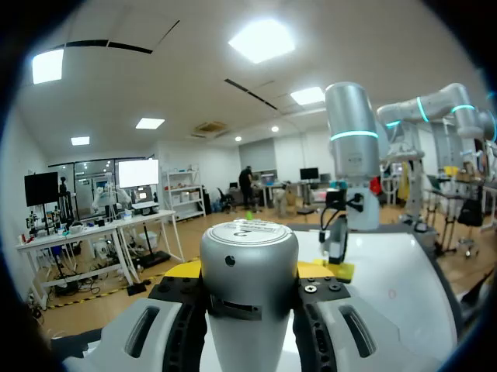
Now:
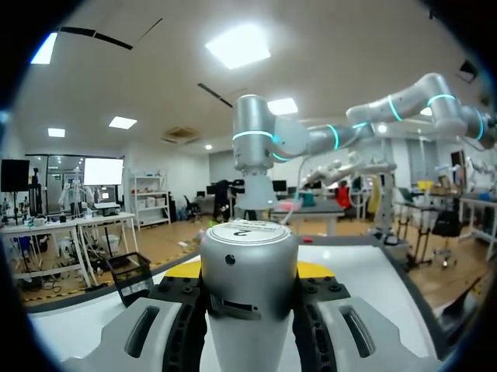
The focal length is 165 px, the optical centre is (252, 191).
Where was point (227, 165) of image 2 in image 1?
[259, 155]
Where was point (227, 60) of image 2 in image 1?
[251, 55]
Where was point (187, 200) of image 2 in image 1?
[221, 192]
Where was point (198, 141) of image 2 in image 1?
[227, 134]
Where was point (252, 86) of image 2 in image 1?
[279, 78]
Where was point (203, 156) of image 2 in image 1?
[233, 148]
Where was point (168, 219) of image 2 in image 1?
[203, 212]
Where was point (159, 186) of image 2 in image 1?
[192, 180]
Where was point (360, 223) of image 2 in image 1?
[391, 209]
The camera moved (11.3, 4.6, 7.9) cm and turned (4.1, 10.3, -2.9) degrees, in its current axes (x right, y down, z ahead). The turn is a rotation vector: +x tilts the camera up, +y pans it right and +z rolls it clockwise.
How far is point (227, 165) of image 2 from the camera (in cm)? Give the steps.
Match in image 1: (259, 155)
Lens distortion: small
Without the rotation = (259, 155) rotated by (-4.1, -10.3, 2.9) degrees = (231, 167)
Disparity in x = 231 - 227 = 4 px, too small to triangulate
Depth ≈ 591.5 cm
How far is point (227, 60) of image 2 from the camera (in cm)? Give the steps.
Match in image 1: (251, 55)
Lens distortion: too large to triangulate
Depth ≈ 155.3 cm
